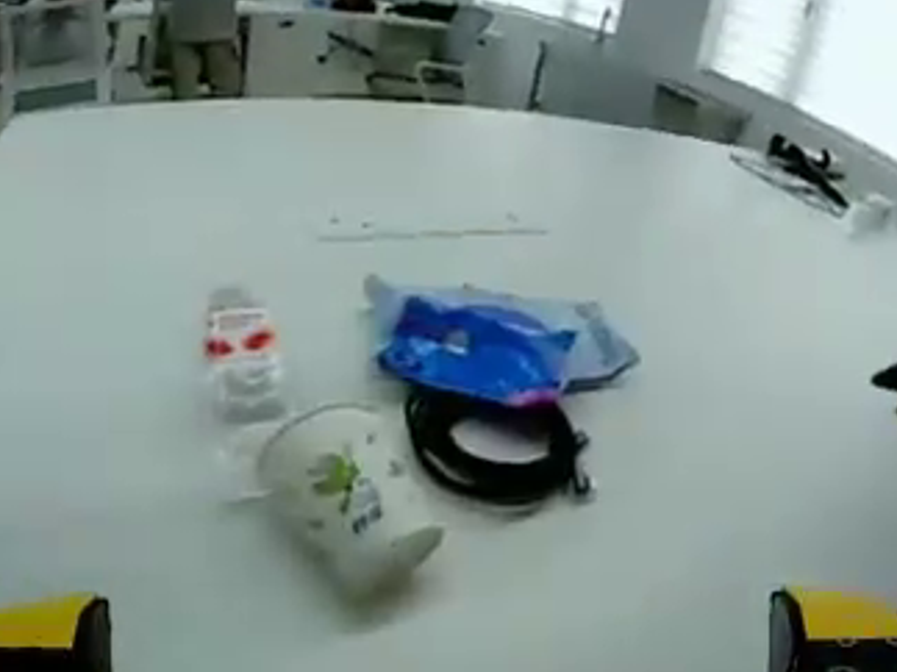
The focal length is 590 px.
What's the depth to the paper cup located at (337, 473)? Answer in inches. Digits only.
10.8

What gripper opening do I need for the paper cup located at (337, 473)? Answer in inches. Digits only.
2.6

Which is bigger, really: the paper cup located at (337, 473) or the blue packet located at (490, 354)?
blue packet

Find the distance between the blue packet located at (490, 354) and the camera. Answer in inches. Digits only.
16.6

